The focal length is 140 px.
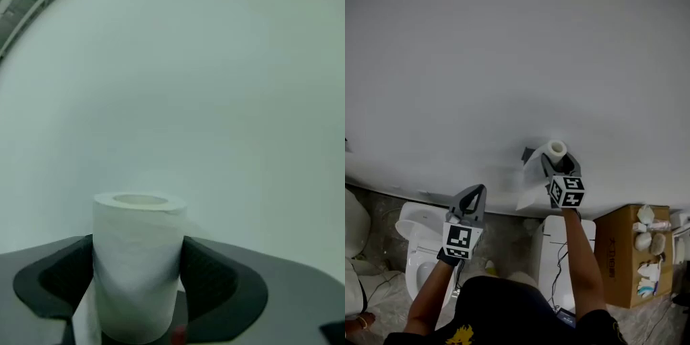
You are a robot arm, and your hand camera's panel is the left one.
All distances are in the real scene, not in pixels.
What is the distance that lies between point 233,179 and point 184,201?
0.04 meters

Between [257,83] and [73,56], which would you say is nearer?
[257,83]

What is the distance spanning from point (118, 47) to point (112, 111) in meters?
0.11

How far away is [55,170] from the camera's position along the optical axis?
166 millimetres

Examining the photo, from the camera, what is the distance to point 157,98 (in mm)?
135

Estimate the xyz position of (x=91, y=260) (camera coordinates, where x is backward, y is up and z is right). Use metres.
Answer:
(-0.076, -0.059, -0.050)

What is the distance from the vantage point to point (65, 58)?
0.20 m

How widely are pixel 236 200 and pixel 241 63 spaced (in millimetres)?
125

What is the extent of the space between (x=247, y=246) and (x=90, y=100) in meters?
0.23

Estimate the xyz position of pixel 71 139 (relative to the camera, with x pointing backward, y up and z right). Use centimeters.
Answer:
(-16.2, 4.6, -13.6)

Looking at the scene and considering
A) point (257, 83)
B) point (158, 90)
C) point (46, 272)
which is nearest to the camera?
point (46, 272)

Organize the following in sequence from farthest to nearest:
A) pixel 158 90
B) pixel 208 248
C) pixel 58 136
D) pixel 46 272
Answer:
1. pixel 58 136
2. pixel 158 90
3. pixel 208 248
4. pixel 46 272

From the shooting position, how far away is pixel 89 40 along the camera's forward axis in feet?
0.59

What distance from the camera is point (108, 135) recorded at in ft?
0.48

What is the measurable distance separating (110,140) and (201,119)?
9.6 cm

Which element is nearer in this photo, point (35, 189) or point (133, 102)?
point (133, 102)

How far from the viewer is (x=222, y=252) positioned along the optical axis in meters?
0.07

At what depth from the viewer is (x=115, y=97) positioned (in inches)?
5.86

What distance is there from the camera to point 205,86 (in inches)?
4.91

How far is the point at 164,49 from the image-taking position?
0.14 metres

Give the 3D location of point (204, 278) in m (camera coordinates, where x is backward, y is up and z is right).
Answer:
(-0.069, -0.056, 0.020)

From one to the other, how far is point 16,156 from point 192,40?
1.272 feet

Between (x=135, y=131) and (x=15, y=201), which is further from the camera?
(x=15, y=201)
